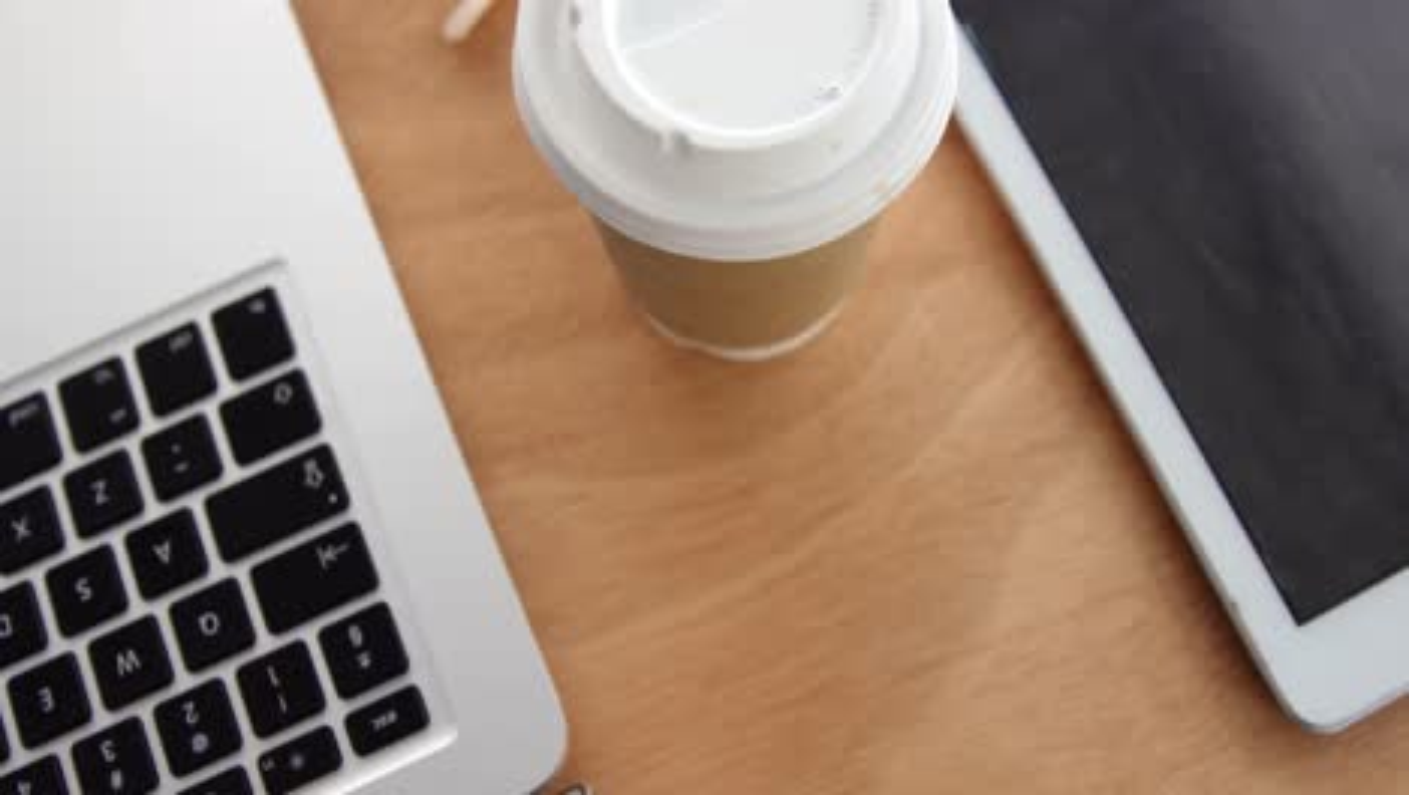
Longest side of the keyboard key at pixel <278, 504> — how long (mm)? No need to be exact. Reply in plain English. 29 mm or so.
